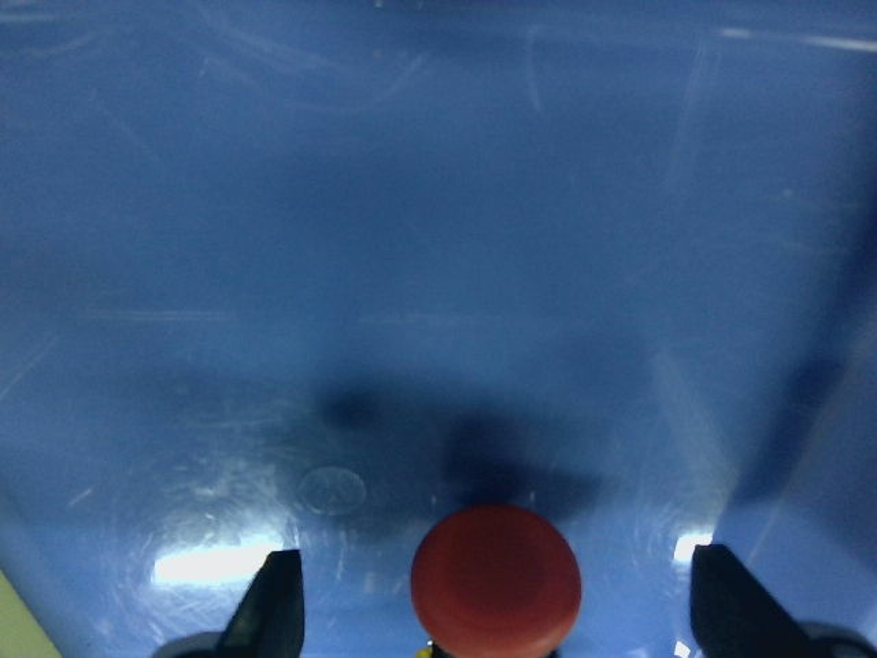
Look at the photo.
Is the red cap inside 4.5 centimetres of the manipulator's finger tips? (yes/no)
Yes
